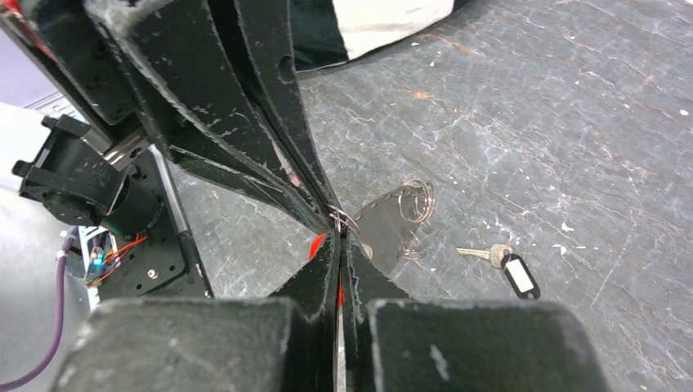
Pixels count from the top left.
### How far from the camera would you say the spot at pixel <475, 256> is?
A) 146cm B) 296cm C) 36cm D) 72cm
C

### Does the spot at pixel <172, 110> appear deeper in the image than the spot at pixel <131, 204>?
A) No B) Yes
A

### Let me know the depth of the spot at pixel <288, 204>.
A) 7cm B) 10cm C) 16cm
C

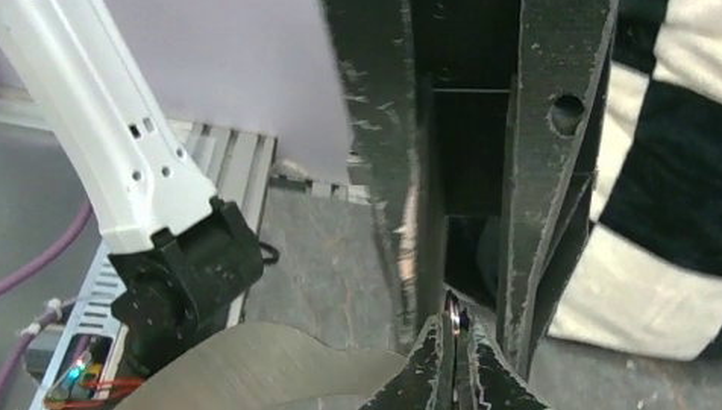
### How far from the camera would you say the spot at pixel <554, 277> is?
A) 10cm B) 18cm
B

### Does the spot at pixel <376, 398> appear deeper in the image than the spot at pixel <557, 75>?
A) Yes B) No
B

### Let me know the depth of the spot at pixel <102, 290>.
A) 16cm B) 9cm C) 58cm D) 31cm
C

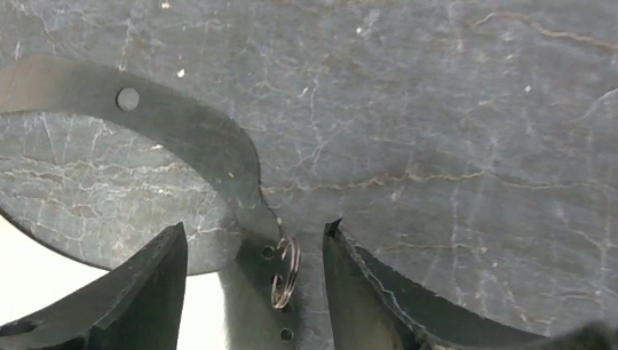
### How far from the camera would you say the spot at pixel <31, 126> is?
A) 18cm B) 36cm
A

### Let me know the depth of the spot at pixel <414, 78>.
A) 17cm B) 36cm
A

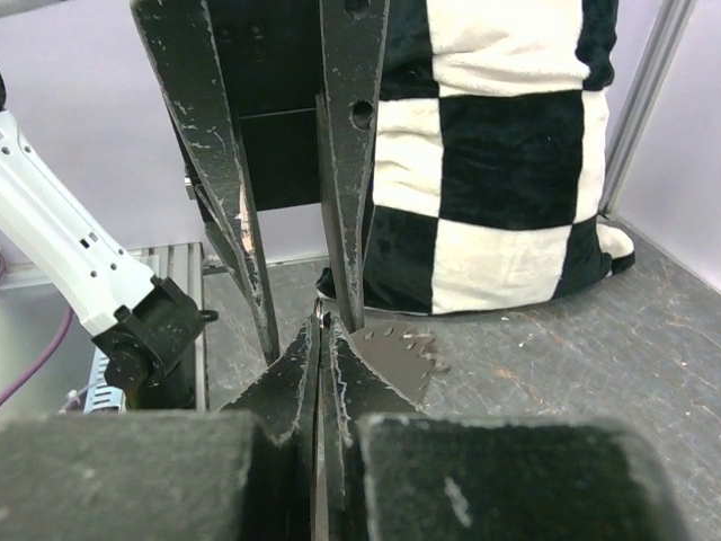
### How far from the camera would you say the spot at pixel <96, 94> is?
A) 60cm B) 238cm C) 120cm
A

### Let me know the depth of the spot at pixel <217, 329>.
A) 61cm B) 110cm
A

